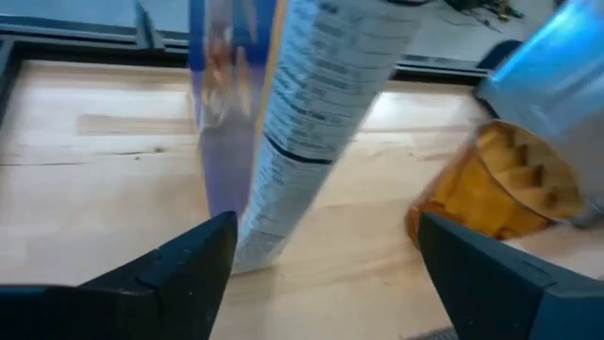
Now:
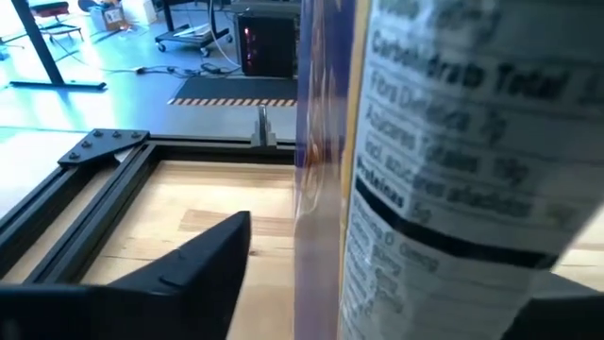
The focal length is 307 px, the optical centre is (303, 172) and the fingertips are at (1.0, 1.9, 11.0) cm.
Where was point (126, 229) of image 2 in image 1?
[12, 137]
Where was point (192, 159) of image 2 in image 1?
[65, 59]
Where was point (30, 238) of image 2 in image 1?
out of view
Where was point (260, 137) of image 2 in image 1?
[146, 38]
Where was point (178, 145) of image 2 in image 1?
[45, 43]
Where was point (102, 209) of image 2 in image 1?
out of view
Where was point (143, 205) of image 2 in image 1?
[23, 111]
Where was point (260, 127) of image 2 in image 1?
[143, 27]
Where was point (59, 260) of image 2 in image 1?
out of view
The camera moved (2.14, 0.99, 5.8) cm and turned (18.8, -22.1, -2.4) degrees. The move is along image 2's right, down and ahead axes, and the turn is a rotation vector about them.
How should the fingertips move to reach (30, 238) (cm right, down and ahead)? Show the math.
Same point in image 1: out of view, so can't triangulate
Depth ≈ 23.7 cm
Right of the camera ≈ -21.4 cm
Down from the camera ≈ 5.1 cm
Offset = (right, down, depth) - fingertips = (-21.4, 5.1, 23.7) - (1.0, 1.9, 11.0) = (-22.4, 3.2, 12.7) cm
Between the fingers? no
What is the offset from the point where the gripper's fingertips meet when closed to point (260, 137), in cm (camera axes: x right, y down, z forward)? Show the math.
Same point in image 1: (146, 38)
Lens distortion: small, but the shift is too small to rely on once the turn is undone
Depth ≈ 33.2 cm
Right of the camera = (x - centre x) × depth / focal length = (260 - 303) × 33.2 / 307 = -4.7 cm
Down from the camera = (y - centre y) × depth / focal length = (137 - 172) × 33.2 / 307 = -3.8 cm
Offset = (right, down, depth) - fingertips = (-4.7, -3.8, 33.2) - (1.0, 1.9, 11.0) = (-5.7, -5.7, 22.2) cm
Between the fingers? no
